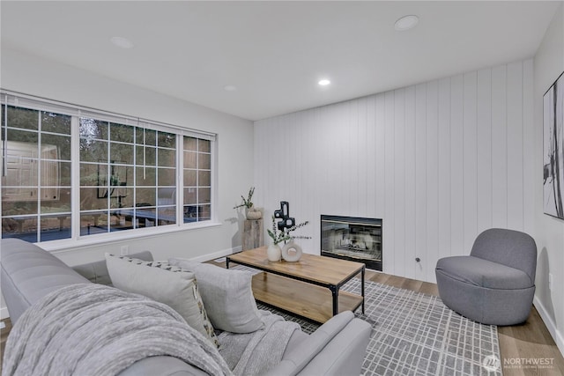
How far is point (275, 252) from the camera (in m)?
2.561
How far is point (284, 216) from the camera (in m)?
2.963
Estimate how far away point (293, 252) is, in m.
2.553
